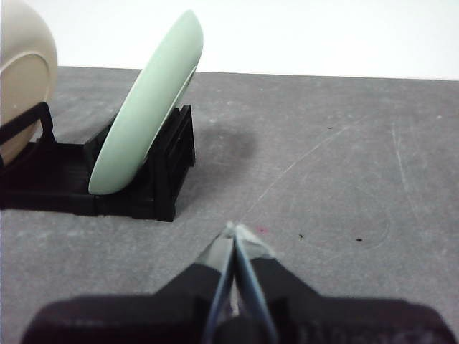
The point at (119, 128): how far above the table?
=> 11.6cm
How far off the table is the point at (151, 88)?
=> 13.9cm
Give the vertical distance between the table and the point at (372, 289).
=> 0.0cm
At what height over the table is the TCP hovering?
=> 12.3cm
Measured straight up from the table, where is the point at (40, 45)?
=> 14.5cm
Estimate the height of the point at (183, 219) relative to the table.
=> 0.0cm
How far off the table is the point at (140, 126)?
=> 11.4cm
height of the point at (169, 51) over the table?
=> 16.1cm
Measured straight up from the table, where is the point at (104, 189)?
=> 5.3cm
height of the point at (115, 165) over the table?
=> 8.4cm
